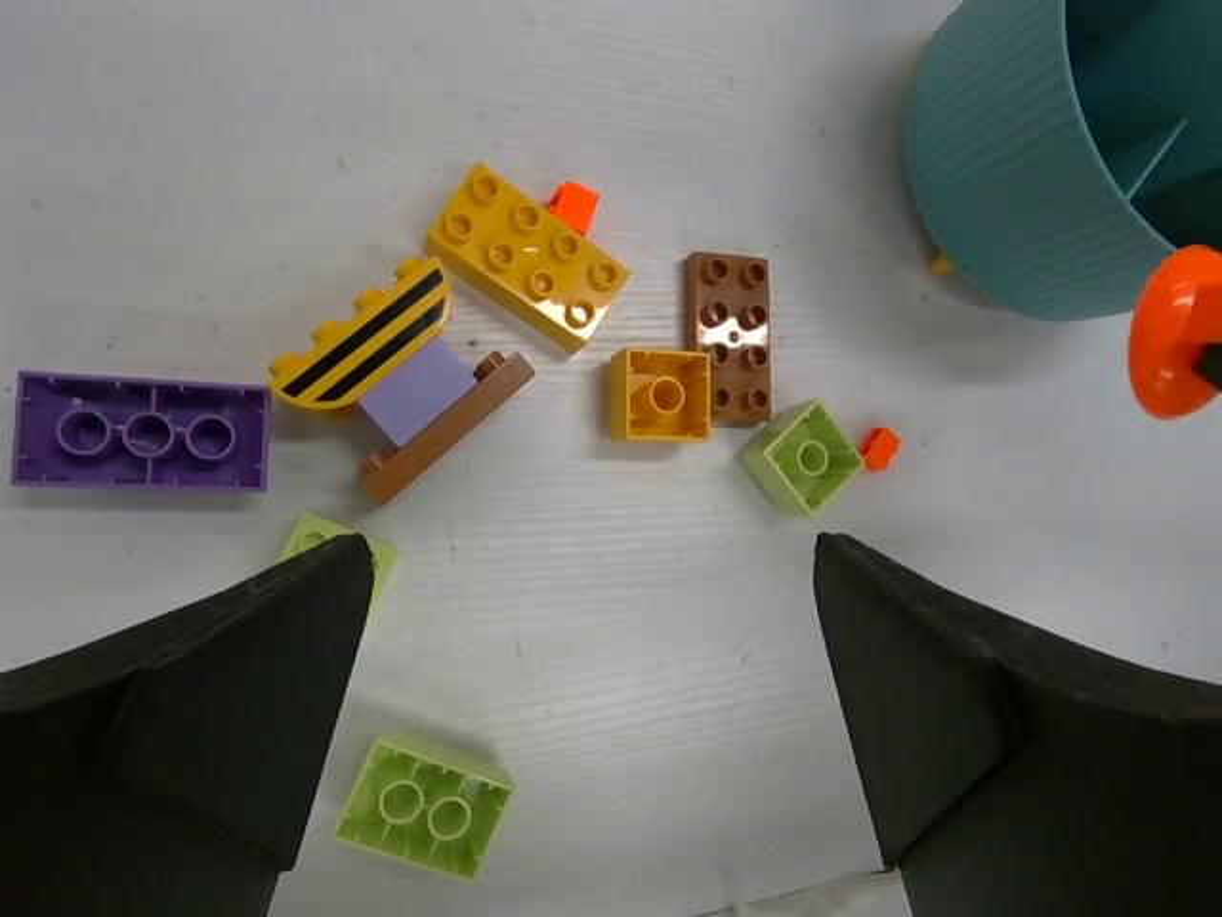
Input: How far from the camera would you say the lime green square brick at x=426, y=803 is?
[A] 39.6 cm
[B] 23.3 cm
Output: B
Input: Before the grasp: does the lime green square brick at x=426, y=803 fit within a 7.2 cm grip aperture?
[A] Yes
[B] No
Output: A
